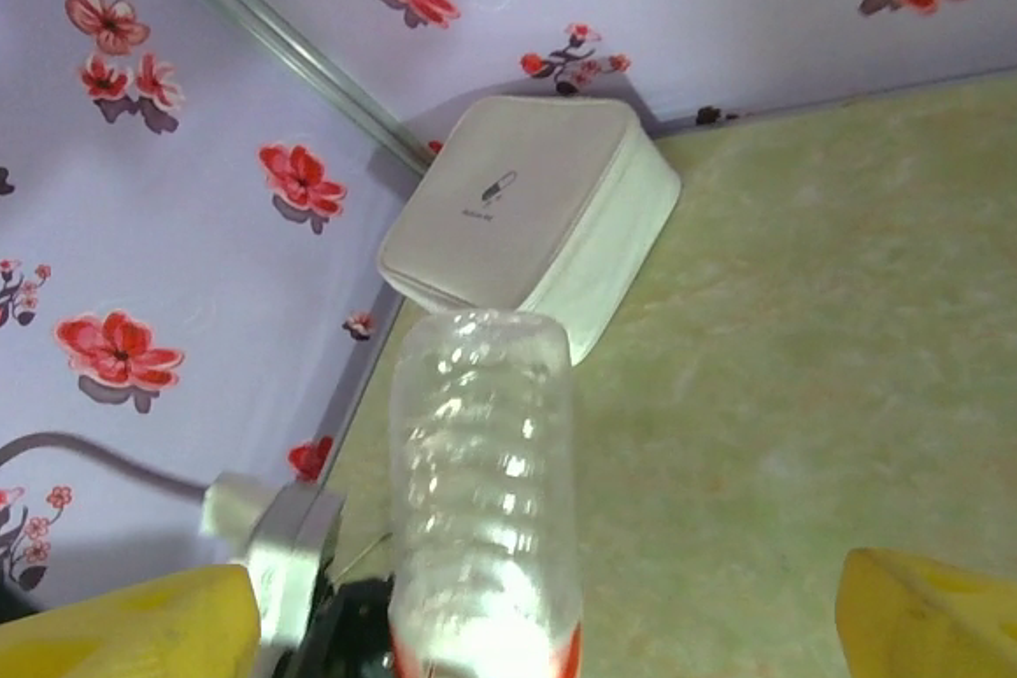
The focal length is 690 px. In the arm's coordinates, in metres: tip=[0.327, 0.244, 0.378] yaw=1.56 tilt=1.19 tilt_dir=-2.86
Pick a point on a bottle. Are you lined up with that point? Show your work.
Bottle: at (486, 598)
Where the gripper would land if lowered straight down: below the picture
Error right in the picture ~ -0.093 m
Error up in the picture ~ 0.038 m
Picture right, in the arm's axes = (cos(yaw), sin(yaw)) = (cos(1.56), sin(1.56)) = (0.011, 1.000)
Picture up, in the arm's axes = (-sin(yaw), cos(yaw)) = (-1.000, 0.011)
Move = error right * picture right + error up * picture up = -0.093 * (0.011, 1.000) + 0.038 * (-1.000, 0.011) = (-0.039, -0.093) m
Target = tip + move = (0.327, 0.244) + (-0.039, -0.093) = (0.288, 0.151) m
Length of the move = sqrt((-0.039)**2 + (-0.093)**2) = 0.101 m
Lined up (within 0.02 m)? 0.101 >= 0.02, so no
